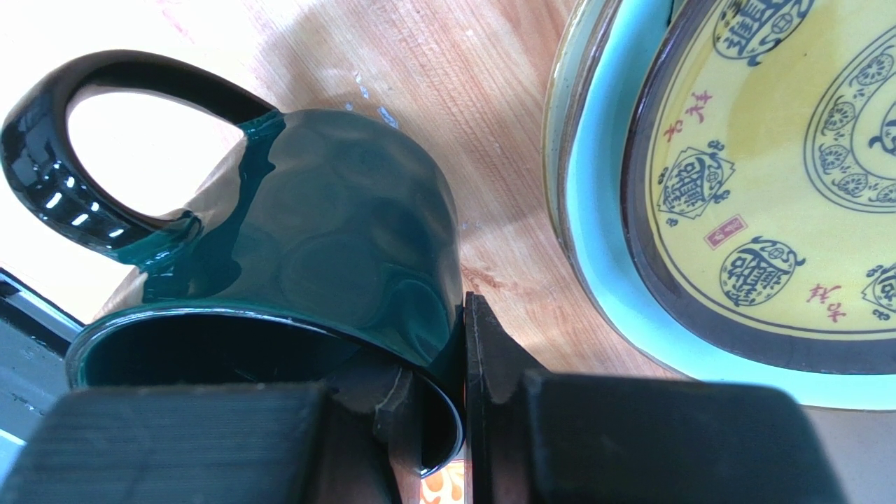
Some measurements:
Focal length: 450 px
Along the approach direction, how far must the gripper still advance to reach the yellow-and-dark patterned plate @ (768, 158)? (Unit: millimeters) Just the number.
=> 11
How far away is the dark teal mug @ (316, 241) from the hand's fingertips? (Unit: millimeters) Just the number.
=> 64
How far is the yellow-and-dark patterned plate @ (768, 158) laterally from where the fingertips are? (Unit: millimeters)
=> right 86
